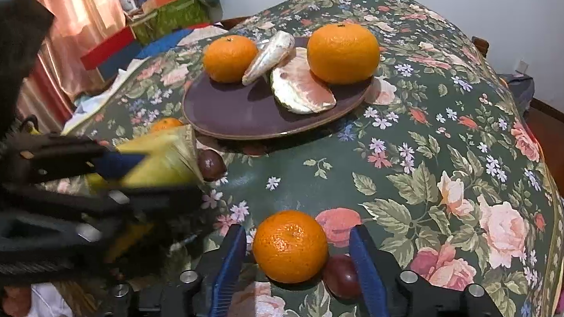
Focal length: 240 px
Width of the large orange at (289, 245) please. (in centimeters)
3.5
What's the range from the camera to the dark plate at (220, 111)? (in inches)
8.7
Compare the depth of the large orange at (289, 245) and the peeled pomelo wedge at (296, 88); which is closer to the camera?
large orange
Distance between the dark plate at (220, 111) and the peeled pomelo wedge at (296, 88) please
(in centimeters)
7.8
